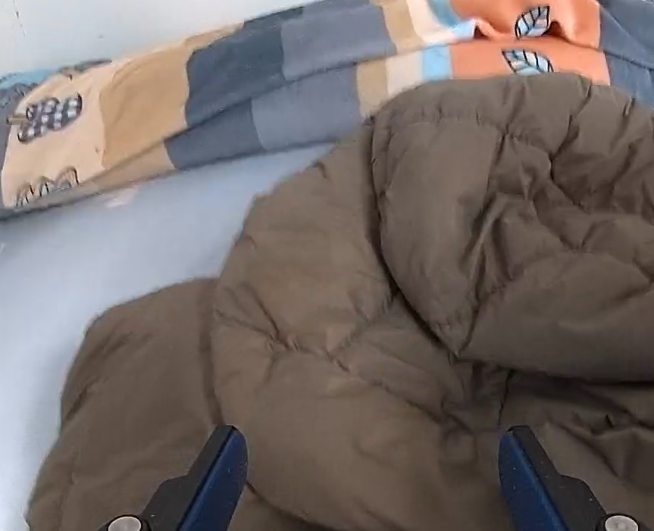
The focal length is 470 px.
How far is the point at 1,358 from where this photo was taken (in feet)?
1.115

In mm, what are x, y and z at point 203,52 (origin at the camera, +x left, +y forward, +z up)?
(146, 489, 247)

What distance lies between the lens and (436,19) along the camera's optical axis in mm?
453

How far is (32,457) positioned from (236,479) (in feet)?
0.804

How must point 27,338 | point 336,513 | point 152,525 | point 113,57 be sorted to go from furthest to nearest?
point 113,57 > point 27,338 > point 336,513 > point 152,525

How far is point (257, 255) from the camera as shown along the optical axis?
0.597 feet

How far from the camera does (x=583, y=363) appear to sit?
118 mm

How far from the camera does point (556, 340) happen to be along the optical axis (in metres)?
0.122

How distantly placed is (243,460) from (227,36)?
1.713ft

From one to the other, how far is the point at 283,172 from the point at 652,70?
41.7 centimetres

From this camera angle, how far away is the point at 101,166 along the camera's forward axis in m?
0.505

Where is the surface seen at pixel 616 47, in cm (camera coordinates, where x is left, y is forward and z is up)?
(-29.5, 38.5, 24.1)

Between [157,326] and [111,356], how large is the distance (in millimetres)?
30

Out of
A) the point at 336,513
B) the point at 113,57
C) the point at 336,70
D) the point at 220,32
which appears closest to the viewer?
the point at 336,513

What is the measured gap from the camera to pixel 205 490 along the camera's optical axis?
0.082 metres

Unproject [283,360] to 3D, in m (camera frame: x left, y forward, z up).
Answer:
(0.014, 0.151, -0.031)

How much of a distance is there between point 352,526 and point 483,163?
12.5cm

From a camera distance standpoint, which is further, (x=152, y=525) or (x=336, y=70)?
(x=336, y=70)

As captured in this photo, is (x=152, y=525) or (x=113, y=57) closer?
(x=152, y=525)

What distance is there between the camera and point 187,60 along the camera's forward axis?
0.488 metres

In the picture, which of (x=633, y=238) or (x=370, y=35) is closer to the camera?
(x=633, y=238)

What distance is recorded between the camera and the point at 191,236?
41.1 centimetres

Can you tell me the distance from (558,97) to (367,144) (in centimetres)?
8.6
